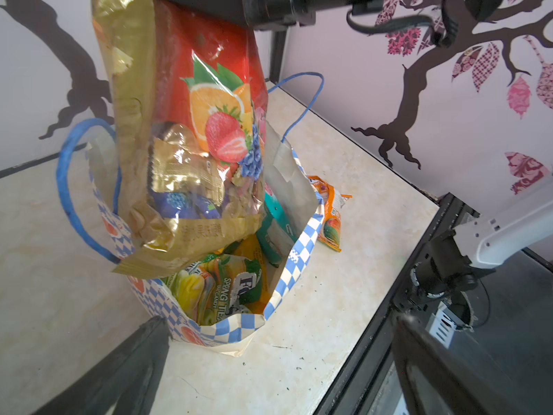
Query: what depth is point (226,394) at
(a) 9.7 inches
(b) 14.1 inches
(c) 20.6 inches
(d) 6.6 inches
Result: b
Query: Of the two, point (330,74) and point (525,373), which is closest to the camera?
(a) point (525,373)
(b) point (330,74)
Result: a
Query: i need the depth for point (31,124)
(a) 7.1 inches
(b) 19.8 inches
(c) 11.8 inches
Result: b
Query: How far apart, point to point, are point (31,124) and point (239,156)?
(a) 12.3 inches
(b) 23.9 inches
Result: b
Query: distance from camera to point (524,379)?
(a) 8.2 inches
(b) 17.0 inches
(c) 4.0 inches
Result: b
